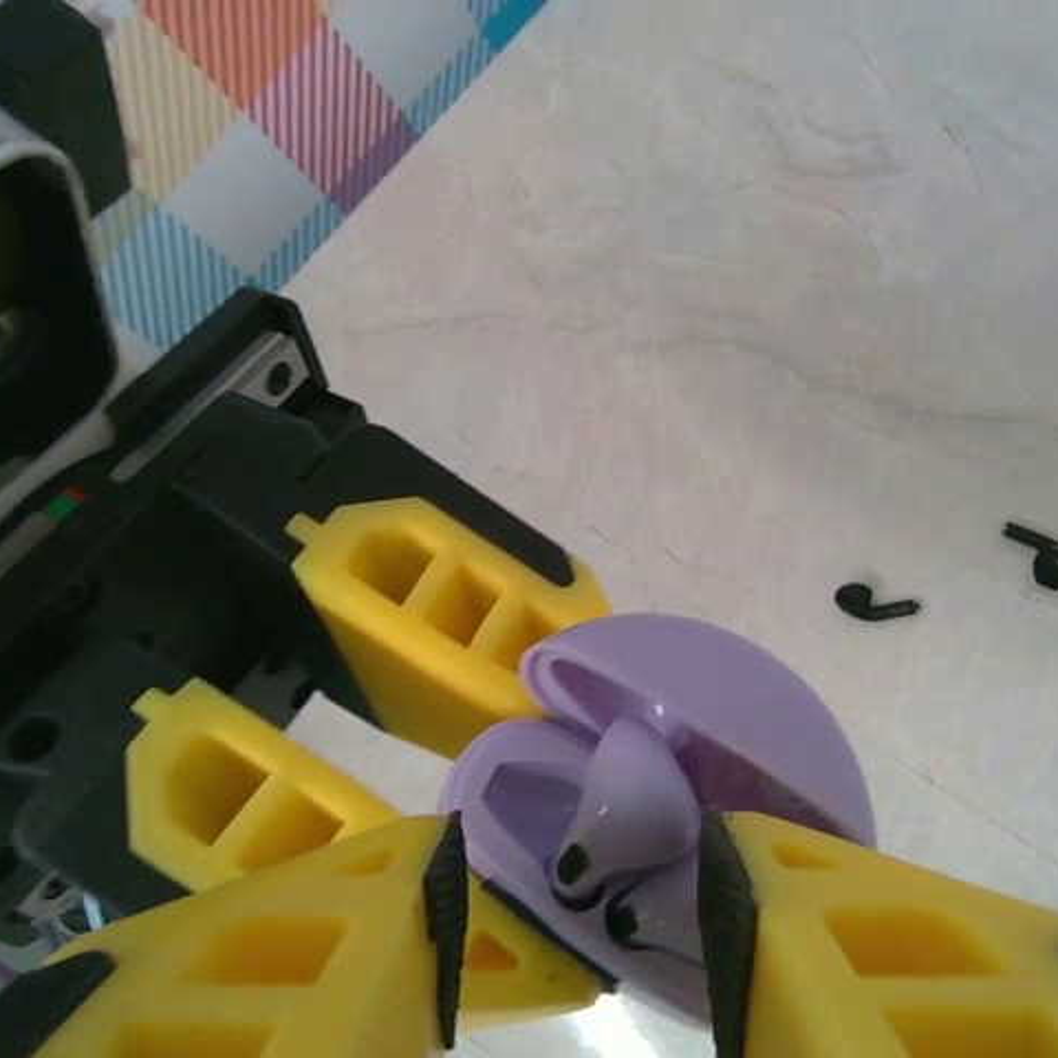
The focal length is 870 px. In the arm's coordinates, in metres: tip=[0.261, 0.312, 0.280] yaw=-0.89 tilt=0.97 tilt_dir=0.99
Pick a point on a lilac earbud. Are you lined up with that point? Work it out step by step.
Lilac earbud: at (638, 814)
Going straight down, the gripper lands at: (601, 862)
Gap right in the picture ≈ 0.005 m
Gap up in the picture ≈ 0.004 m
Picture right, in the arm's axes = (cos(yaw), sin(yaw)) = (cos(-0.89), sin(-0.89)) = (0.629, -0.777)
Picture up, in the arm's axes = (-sin(yaw), cos(yaw)) = (0.777, 0.629)
Move = gap right · picture right + gap up · picture up = 0.005 · (0.629, -0.777) + 0.004 · (0.777, 0.629) = (0.006, -0.001) m
New position = tip + move = (0.261, 0.312) + (0.006, -0.001) = (0.267, 0.311) m
Length of the move = √(0.006² + (-0.001)²) = 0.006 m
Lined up (within 0.02 m)? 0.006 < 0.02, so yes
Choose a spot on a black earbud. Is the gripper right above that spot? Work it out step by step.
Black earbud: at (1054, 563)
Going straight down, the gripper lands at: (601, 862)
Gap right in the picture ≈ 0.082 m
Gap up in the picture ≈ 0.119 m
Picture right, in the arm's axes = (cos(yaw), sin(yaw)) = (cos(-0.89), sin(-0.89)) = (0.629, -0.777)
Picture up, in the arm's axes = (-sin(yaw), cos(yaw)) = (0.777, 0.629)
Move = gap right · picture right + gap up · picture up = 0.082 · (0.629, -0.777) + 0.119 · (0.777, 0.629) = (0.144, 0.011) m
New position = tip + move = (0.261, 0.312) + (0.144, 0.011) = (0.405, 0.323) m
Length of the move = √(0.144² + 0.011²) = 0.144 m
Lined up (within 0.02 m)? 0.144 ≥ 0.02, so no
